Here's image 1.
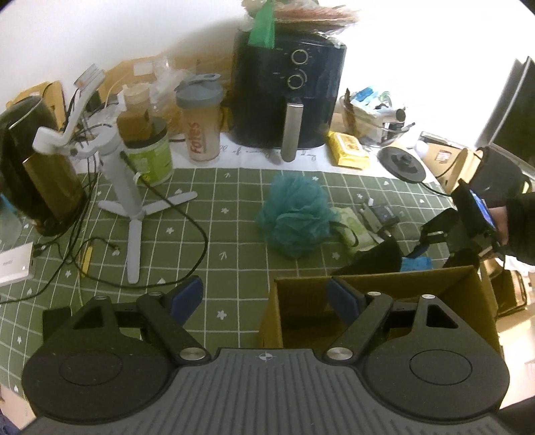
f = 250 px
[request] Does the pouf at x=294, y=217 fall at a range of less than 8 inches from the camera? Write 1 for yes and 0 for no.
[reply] 0
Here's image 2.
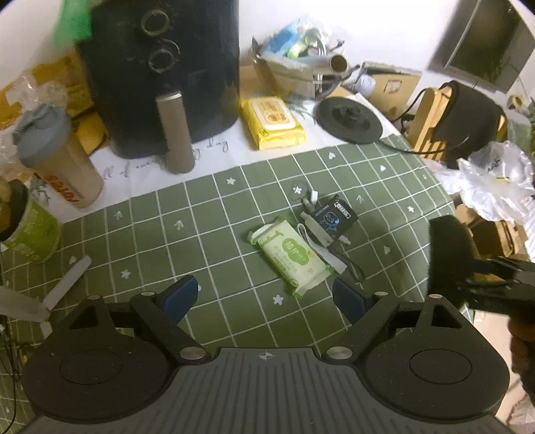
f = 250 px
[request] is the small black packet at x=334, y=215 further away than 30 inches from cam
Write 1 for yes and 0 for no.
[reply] 0
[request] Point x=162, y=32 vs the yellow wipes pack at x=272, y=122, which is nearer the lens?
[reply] point x=162, y=32
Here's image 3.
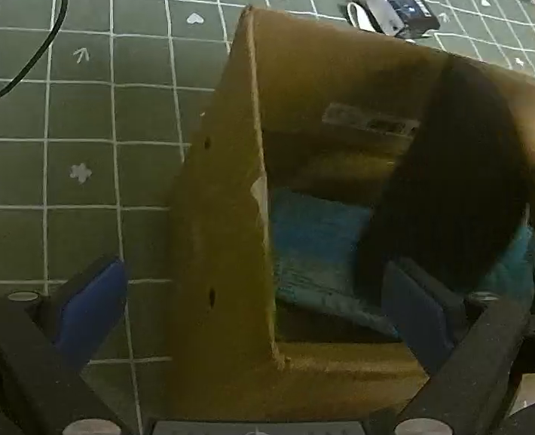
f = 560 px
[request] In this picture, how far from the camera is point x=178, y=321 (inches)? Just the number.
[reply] 12.1
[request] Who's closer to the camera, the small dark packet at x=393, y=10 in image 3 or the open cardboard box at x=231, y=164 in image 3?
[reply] open cardboard box
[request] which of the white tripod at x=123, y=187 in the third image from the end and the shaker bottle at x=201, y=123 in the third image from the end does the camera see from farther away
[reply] shaker bottle
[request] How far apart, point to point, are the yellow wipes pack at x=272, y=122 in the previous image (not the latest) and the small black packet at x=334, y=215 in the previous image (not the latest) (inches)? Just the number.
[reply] 7.8
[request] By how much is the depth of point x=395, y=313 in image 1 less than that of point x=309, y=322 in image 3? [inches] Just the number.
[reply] 10.0
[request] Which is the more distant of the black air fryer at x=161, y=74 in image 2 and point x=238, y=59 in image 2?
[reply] point x=238, y=59 in image 2
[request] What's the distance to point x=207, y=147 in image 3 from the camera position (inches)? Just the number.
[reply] 10.8
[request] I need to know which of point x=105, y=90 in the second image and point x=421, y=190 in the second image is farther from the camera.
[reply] point x=421, y=190 in the second image
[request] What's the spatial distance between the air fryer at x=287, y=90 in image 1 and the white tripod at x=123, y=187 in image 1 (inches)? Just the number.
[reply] 14.1
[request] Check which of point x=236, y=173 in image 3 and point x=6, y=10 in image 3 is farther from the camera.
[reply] point x=6, y=10 in image 3
